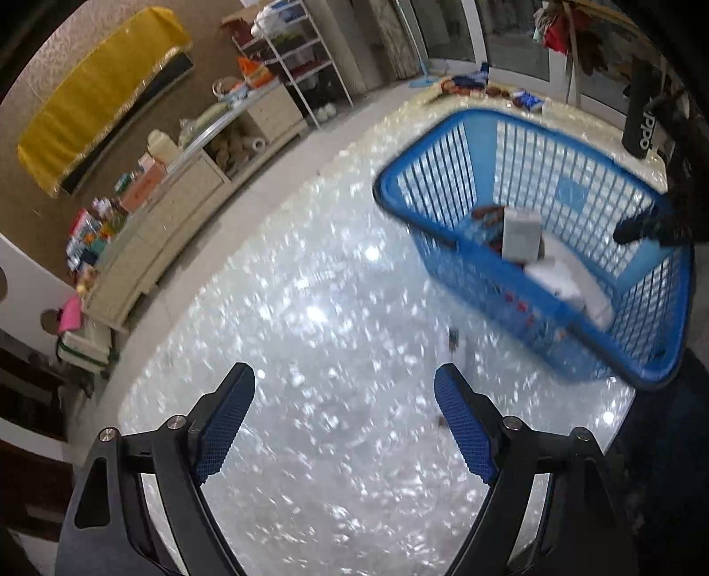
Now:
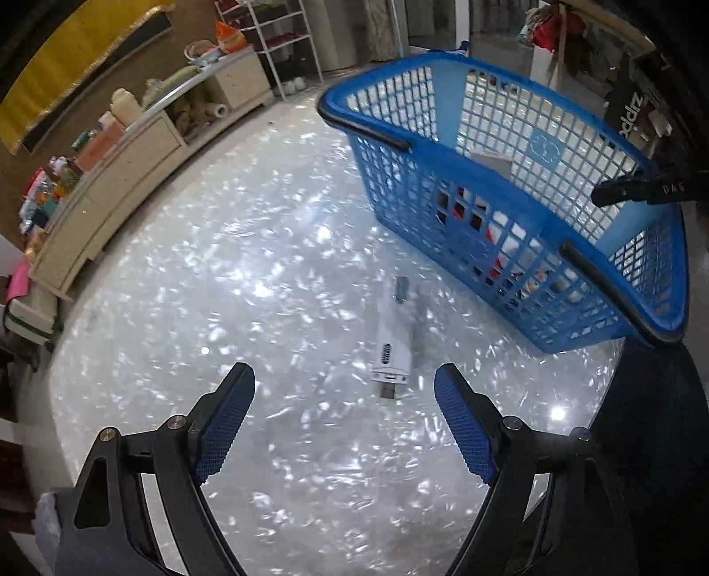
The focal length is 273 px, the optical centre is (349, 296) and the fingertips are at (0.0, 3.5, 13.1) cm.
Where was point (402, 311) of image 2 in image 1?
[454, 357]
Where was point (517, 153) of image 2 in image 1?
[547, 198]
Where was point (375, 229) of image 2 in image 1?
[429, 283]
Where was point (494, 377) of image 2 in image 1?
[529, 405]
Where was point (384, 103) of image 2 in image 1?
[428, 173]
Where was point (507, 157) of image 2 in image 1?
[537, 216]
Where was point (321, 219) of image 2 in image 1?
[381, 275]
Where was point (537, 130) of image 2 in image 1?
[563, 177]
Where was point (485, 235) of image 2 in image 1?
[517, 306]
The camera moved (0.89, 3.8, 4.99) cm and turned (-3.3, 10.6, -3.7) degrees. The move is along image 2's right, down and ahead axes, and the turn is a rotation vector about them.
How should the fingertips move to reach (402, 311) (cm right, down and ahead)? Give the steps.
In image 1: (454, 357)
Lens distortion: too large to triangulate
Estimated depth ≈ 22.7 cm
Right of the camera = (x - centre x) · depth / focal length = (402 - 349) · 22.7 / 273 = 4.4 cm
Down from the camera = (y - centre y) · depth / focal length = (311 - 296) · 22.7 / 273 = 1.2 cm
From the fingertips = (right, down, depth) - fingertips = (4.4, 1.2, 22.7) - (0.0, 3.5, 13.1) = (4.4, -2.3, 9.6) cm
Between the fingers? no
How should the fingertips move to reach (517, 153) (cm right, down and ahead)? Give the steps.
In image 1: (547, 198)
Lens distortion: too large to triangulate
Estimated depth ≈ 21.6 cm
Right of the camera ≈ 17.4 cm
Down from the camera ≈ -14.8 cm
From the fingertips = (right, down, depth) - fingertips = (17.4, -14.8, 21.6) - (0.0, 3.5, 13.1) = (17.4, -18.3, 8.5) cm
Between the fingers? no
